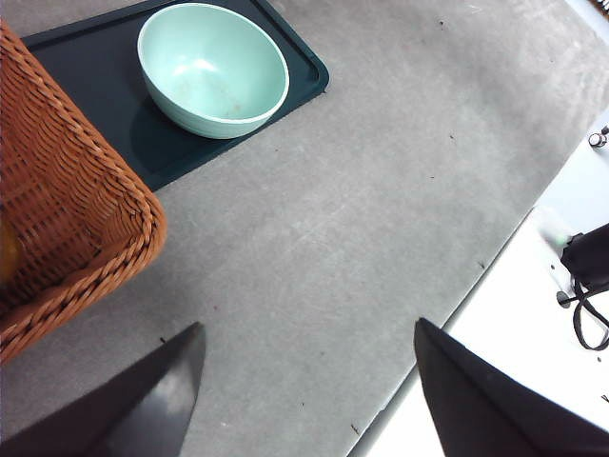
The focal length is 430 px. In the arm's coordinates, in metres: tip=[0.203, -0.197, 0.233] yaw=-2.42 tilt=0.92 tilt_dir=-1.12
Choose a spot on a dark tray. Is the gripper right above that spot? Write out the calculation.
Dark tray: pixel (89, 56)
Spot straight below the gripper: (212, 417)
Error right in the image ~ -0.138 m
Error up in the image ~ 0.276 m
Image right, in the arm's axes = (cos(yaw), sin(yaw)) = (cos(-2.42), sin(-2.42)) = (-0.751, -0.661)
Image up, in the arm's axes = (-sin(yaw), cos(yaw)) = (0.661, -0.751)
Move = error right * image right + error up * image up = -0.138 * (-0.751, -0.661) + 0.276 * (0.661, -0.751) = (0.286, -0.116) m
Goal = tip + move = (0.203, -0.197) + (0.286, -0.116) = (0.489, -0.313) m
Distance to move = sqrt(0.286**2 + (-0.116)**2) = 0.309 m
Lined up (within 0.02 m)? 0.309 >= 0.02, so no
